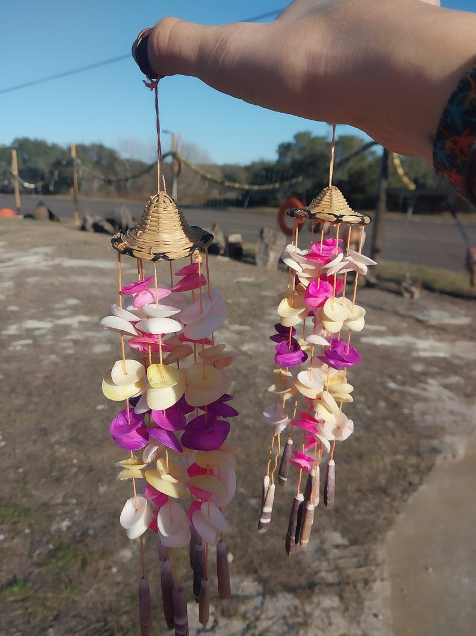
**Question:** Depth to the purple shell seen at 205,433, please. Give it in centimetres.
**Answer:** Roughly 28.4 centimetres from the viewpoint.

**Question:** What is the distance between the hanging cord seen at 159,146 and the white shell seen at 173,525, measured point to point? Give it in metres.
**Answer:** I get 0.181 metres.

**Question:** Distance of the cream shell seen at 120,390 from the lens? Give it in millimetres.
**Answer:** Roughly 277 millimetres from the viewpoint.

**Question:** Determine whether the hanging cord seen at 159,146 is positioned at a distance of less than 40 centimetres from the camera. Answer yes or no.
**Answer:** yes

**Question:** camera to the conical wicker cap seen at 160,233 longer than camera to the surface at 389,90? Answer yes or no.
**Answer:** yes

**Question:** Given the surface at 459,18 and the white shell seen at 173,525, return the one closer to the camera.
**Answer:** The surface at 459,18, it seems.

